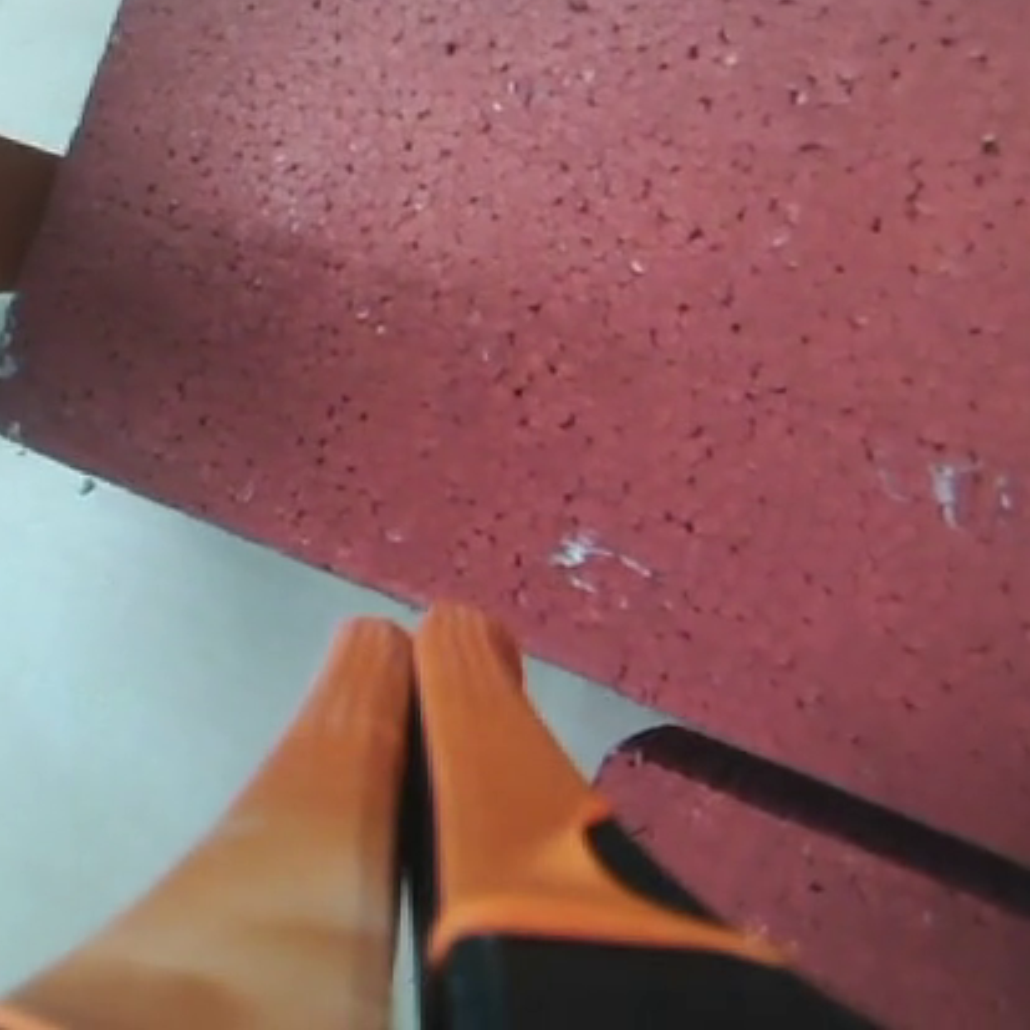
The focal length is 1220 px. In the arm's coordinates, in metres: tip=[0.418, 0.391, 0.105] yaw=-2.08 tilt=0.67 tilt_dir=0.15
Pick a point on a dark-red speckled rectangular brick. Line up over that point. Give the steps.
Dark-red speckled rectangular brick: at (730, 319)
Spot straight below the gripper: (613, 663)
Offset right in the image: about 0.019 m
Offset up in the image: about 0.051 m
Image right, in the arm's axes = (cos(yaw), sin(yaw)) = (cos(-2.08), sin(-2.08)) = (-0.487, -0.873)
Image up, in the arm's axes = (-sin(yaw), cos(yaw)) = (0.873, -0.487)
Move = offset right * image right + offset up * image up = 0.019 * (-0.487, -0.873) + 0.051 * (0.873, -0.487) = (0.035, -0.041) m
New position = tip + move = (0.418, 0.391) + (0.035, -0.041) = (0.453, 0.350) m
Length of the move = sqrt(0.035^2 + (-0.041)^2) = 0.054 m
Lined up to begin with (within 0.02 m)? 0.054 >= 0.02, so no
